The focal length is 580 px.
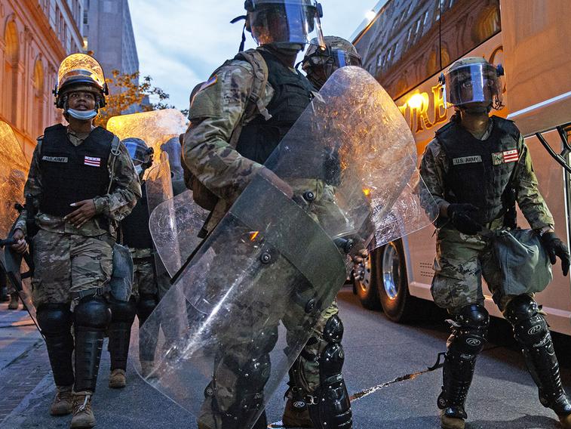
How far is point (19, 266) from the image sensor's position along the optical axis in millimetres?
3349

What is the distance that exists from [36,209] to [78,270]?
47cm

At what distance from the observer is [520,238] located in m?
3.13

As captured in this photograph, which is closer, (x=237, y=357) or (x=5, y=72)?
(x=237, y=357)

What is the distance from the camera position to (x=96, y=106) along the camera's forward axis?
361cm

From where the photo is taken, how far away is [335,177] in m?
2.13

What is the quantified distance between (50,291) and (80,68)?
134cm

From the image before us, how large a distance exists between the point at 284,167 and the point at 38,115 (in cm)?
2937

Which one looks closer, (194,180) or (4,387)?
(194,180)

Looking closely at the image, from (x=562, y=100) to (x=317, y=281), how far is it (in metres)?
2.46

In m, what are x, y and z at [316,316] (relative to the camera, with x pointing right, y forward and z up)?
(0.10, 1.97, -0.34)

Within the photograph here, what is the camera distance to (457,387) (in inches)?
118

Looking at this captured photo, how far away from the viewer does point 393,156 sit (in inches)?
86.3

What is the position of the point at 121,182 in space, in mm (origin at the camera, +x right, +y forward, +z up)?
(-1004, 3583, 197)

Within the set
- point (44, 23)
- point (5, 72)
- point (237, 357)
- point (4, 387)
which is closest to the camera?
point (237, 357)

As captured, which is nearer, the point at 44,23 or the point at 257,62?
the point at 257,62

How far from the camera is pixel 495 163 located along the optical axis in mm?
3216

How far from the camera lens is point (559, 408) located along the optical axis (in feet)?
9.66

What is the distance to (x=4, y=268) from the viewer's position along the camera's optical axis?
3245 mm

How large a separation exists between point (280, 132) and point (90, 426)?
6.17ft

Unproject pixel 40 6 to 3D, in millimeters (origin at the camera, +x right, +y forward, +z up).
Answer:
(-11024, 26247, 9345)

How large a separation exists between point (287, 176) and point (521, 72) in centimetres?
268

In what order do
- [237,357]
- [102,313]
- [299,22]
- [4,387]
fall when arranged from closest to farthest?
1. [237,357]
2. [299,22]
3. [102,313]
4. [4,387]
